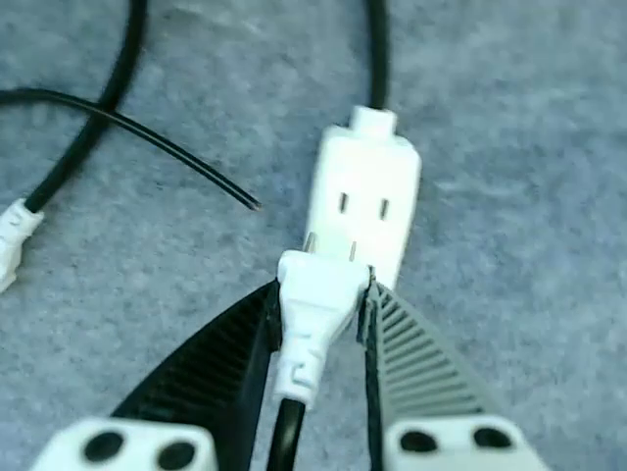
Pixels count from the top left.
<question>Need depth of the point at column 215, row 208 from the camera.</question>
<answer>155 millimeters.</answer>
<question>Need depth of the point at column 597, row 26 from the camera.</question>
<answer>126 millimeters.</answer>
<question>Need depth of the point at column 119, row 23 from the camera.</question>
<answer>130 millimeters.</answer>
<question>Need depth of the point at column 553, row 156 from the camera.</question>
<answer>142 millimeters.</answer>
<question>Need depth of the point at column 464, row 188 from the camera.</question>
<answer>148 millimeters.</answer>
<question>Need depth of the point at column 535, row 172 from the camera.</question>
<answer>145 millimeters.</answer>
